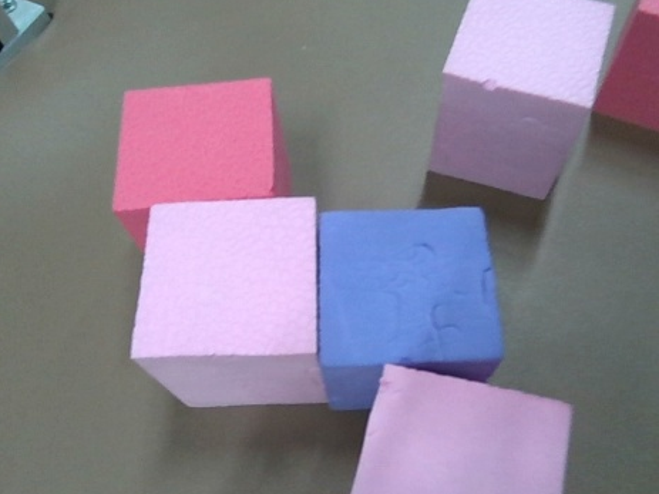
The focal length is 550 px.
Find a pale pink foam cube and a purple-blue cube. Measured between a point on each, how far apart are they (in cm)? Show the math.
Pale pink foam cube: pixel (525, 59), depth ≈ 22.0 cm
Purple-blue cube: pixel (406, 275), depth ≈ 19.1 cm
Gap across the image ≈ 10.3 cm
Depth gap = 22.0 − 19.1 = 2.9 cm
Distance = √(gap across the image² + depth gap²) = √(10.3² + 2.9²) = 10.7 cm
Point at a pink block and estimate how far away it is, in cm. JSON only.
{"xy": [456, 449], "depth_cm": 16.7}
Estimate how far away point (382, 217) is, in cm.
20.1
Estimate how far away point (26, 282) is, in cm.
25.9
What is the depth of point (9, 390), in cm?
23.9
